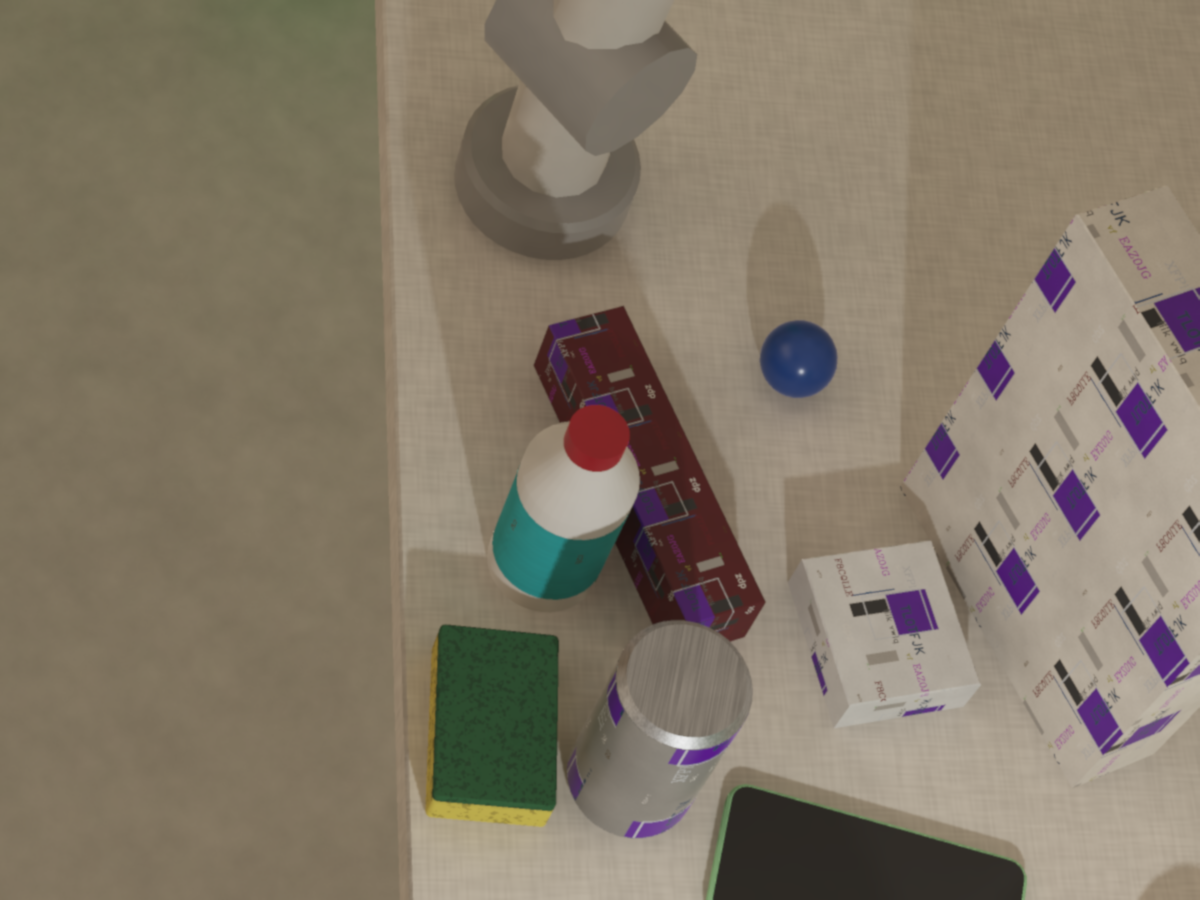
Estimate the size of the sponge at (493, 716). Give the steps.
Actual size ≈ 9.7 cm
Edges: (490, 822), (497, 629)
Size in the image = √((497 − 490)² + (822 − 629)²) = 193 px
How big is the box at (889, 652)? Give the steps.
Actual size ≈ 9.0 cm
Edges: (858, 551), (909, 715)
Size in the image = √((909 − 858)² + (715 − 551)²) = 172 px
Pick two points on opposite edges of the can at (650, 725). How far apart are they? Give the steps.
Actual size ≈ 6.5 cm
Edges: (598, 698), (718, 761)
Size in the image = √((718 − 598)² + (761 − 698)²) = 136 px
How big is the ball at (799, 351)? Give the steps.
Actual size ≈ 4.2 cm
Edges: (799, 320), (799, 397)
Size in the image = 397 − 320 = 77 px
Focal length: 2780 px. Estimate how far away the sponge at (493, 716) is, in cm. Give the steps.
Distance = focal length × actual size / size in the image = 2780 × 9.7 / 193 = 139.7 cm
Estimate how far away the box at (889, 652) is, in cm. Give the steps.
Distance = focal length × actual size / size in the image = 2780 × 9.0 / 172 = 145.5 cm
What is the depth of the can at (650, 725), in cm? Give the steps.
Distance = focal length × actual size / size in the image = 2780 × 6.5 / 136 = 132.9 cm
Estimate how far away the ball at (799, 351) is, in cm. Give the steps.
Distance = focal length × actual size / size in the image = 2780 × 4.2 / 77 = 151.6 cm
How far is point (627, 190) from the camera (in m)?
1.540
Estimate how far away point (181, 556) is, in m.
2.262
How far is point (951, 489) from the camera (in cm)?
147.5
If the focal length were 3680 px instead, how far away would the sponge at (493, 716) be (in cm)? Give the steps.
Distance = focal length × actual size / size in the image = 3680 × 9.7 / 193 = 185.0 cm
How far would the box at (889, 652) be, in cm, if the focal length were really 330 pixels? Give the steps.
Distance = focal length × actual size / size in the image = 330 × 9.0 / 172 = 17.3 cm
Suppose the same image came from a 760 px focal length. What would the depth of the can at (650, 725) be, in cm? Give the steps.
Distance = focal length × actual size / size in the image = 760 × 6.5 / 136 = 36.3 cm
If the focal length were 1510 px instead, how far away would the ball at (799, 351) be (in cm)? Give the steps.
Distance = focal length × actual size / size in the image = 1510 × 4.2 / 77 = 82.4 cm
